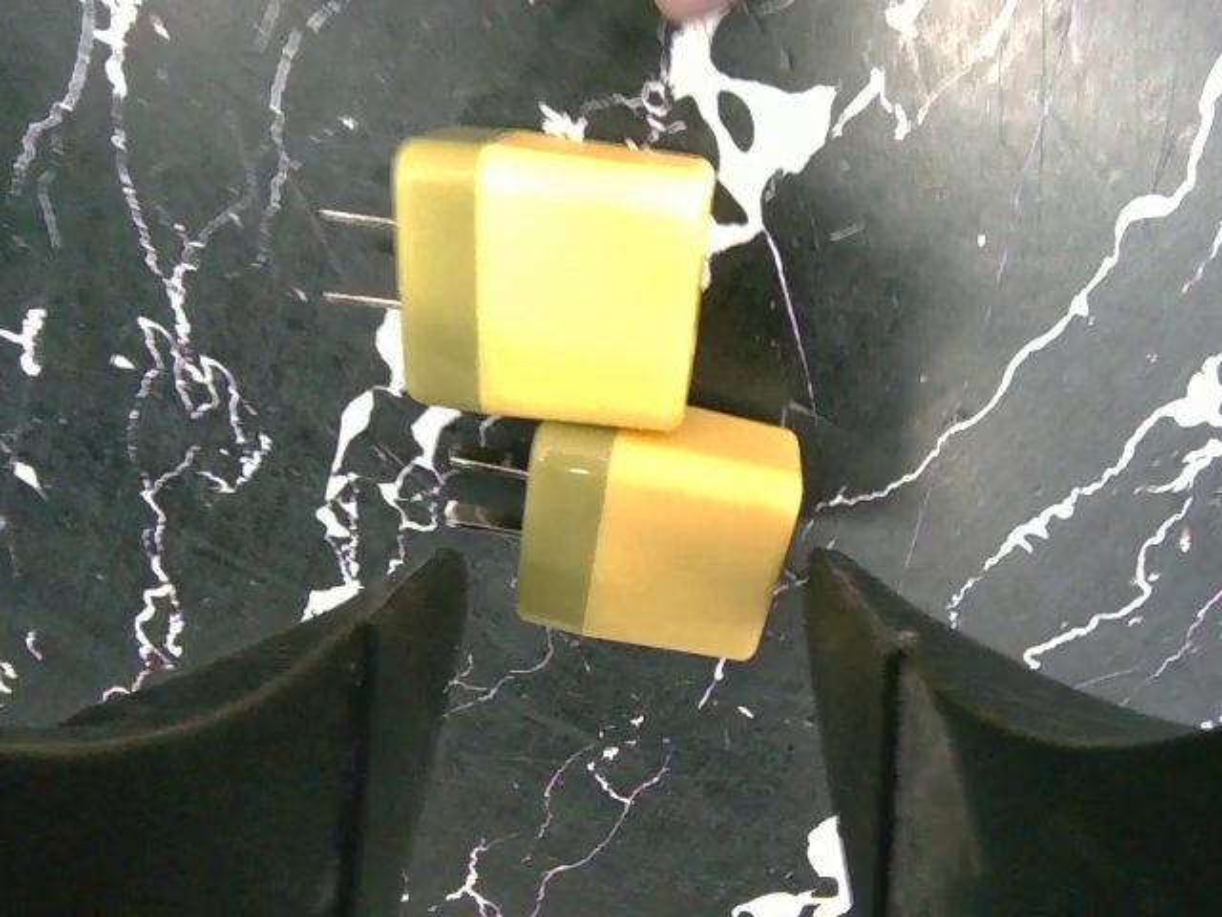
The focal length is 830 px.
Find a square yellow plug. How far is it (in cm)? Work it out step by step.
Pixel: (550, 228)
Opposite edges: (398, 260), (700, 295)
Size in pixels = √((700 − 398)² + (295 − 260)²) = 304 px
Actual size ≈ 4.4 cm
Distance = focal length × actual size / size in pixels = 830 × 4.4 / 304 = 12.0 cm
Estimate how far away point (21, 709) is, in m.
0.221
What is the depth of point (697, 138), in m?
0.133
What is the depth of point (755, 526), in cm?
13.6
